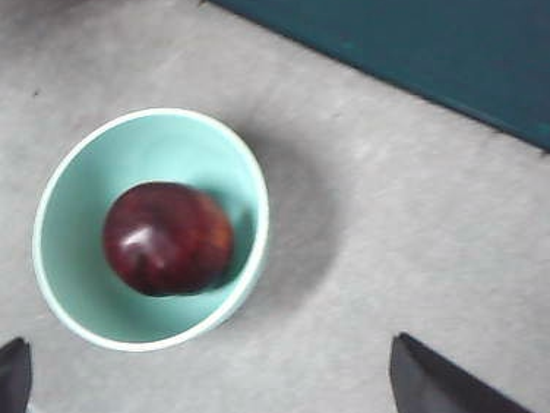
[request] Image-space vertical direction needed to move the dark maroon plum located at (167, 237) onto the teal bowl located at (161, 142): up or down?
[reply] Up.
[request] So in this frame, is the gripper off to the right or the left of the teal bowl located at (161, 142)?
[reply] Right.
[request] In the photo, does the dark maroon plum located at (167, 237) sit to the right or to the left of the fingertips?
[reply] Left.
